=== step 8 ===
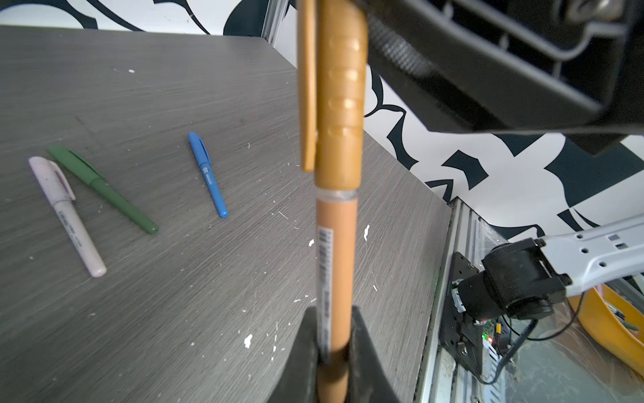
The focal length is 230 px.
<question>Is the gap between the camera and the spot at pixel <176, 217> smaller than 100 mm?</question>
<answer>no</answer>
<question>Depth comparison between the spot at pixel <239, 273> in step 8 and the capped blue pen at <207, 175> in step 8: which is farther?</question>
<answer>the capped blue pen at <207, 175> in step 8</answer>
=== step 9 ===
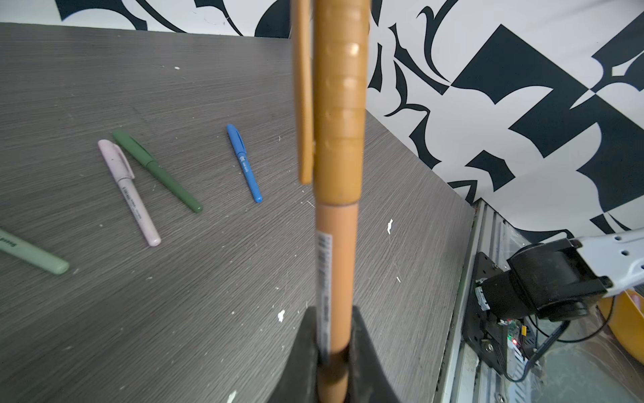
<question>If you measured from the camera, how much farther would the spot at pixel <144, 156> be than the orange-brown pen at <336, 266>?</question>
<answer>roughly 207 mm</answer>
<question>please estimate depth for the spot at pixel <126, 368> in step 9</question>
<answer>roughly 176 mm</answer>
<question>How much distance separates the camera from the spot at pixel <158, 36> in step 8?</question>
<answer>roughly 447 mm</answer>
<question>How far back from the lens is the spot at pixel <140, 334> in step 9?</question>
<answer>roughly 190 mm</answer>
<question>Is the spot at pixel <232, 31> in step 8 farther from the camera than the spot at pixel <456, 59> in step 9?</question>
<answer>yes</answer>
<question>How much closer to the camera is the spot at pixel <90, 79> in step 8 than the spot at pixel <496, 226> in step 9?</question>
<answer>249 mm</answer>
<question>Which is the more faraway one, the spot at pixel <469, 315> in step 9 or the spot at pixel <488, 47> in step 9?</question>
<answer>the spot at pixel <488, 47> in step 9</answer>
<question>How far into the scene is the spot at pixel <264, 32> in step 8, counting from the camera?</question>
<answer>roughly 696 mm</answer>
